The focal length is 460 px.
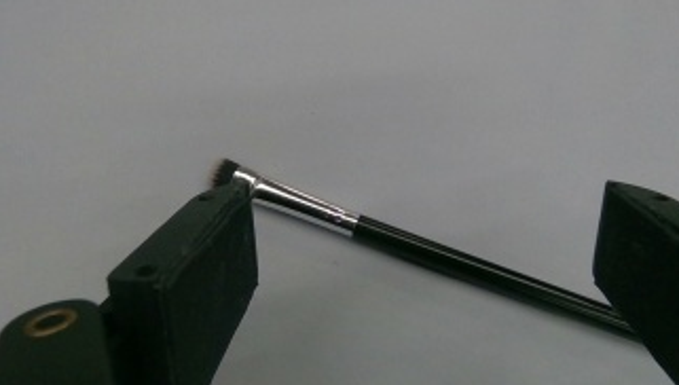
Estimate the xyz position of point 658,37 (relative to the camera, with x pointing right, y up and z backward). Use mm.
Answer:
(150, 73, -199)

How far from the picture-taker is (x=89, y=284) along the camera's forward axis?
0.13 m

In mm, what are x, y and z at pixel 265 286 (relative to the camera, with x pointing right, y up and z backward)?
(-21, -26, -132)

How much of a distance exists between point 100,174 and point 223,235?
85 mm

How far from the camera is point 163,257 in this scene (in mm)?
71

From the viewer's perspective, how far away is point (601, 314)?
12.9 centimetres

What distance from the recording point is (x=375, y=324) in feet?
0.42

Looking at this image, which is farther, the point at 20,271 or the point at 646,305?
the point at 20,271

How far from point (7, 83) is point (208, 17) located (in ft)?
0.24

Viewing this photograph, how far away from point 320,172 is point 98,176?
68 millimetres

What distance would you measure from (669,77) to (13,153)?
0.25 metres

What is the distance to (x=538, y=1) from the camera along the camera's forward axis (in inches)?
8.16

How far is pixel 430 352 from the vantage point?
12.4 centimetres

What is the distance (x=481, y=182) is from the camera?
0.503 feet

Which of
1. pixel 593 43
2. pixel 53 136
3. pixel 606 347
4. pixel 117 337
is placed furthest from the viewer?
pixel 593 43

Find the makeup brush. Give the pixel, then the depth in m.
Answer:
[417,248], 0.138 m

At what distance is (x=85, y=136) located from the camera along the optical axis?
0.15 meters

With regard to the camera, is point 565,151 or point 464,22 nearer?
point 565,151
